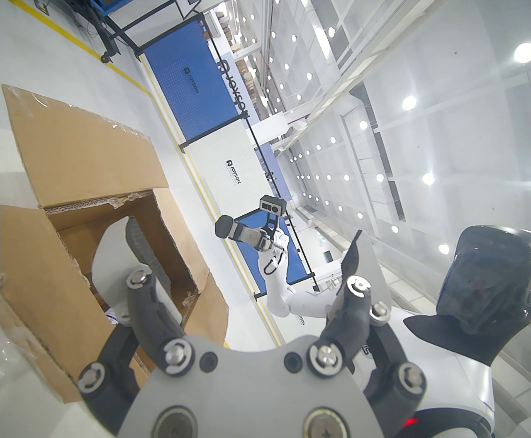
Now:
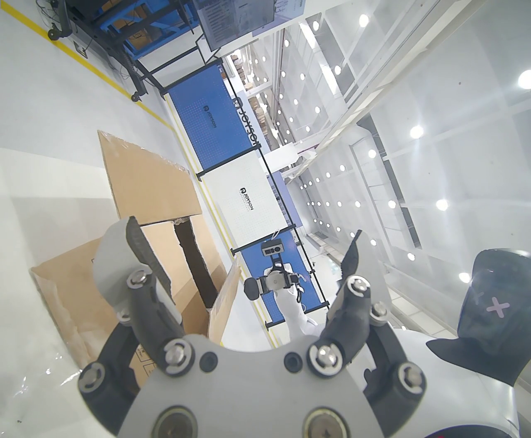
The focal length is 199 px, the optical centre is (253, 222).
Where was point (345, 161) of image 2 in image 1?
[336, 132]
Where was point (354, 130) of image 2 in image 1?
[347, 99]
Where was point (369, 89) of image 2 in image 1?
[364, 55]
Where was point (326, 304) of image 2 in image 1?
[312, 275]
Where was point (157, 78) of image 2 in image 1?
[130, 36]
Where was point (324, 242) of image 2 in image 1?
[312, 215]
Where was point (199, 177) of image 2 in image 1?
[182, 149]
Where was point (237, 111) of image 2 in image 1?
[222, 76]
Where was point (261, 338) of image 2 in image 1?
[250, 309]
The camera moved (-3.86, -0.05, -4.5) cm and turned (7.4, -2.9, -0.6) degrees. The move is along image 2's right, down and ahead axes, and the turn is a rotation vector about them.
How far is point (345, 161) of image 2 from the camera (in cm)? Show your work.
Same point in image 1: (336, 132)
Lens distortion: small
Corrected for the turn = (336, 132) rotated by (-7.4, 2.9, 0.6) degrees = (345, 161)
Shift in x = 345 - 345 = 0 px, too small to triangulate
Estimated depth ≈ 614.9 cm
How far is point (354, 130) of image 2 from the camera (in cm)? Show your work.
Same point in image 1: (347, 99)
Lens distortion: small
Corrected for the turn = (347, 99) rotated by (-7.4, 2.9, 0.6) degrees = (354, 131)
Shift in y = 131 - 130 = 1 px, too small to triangulate
Estimated depth ≈ 532.2 cm
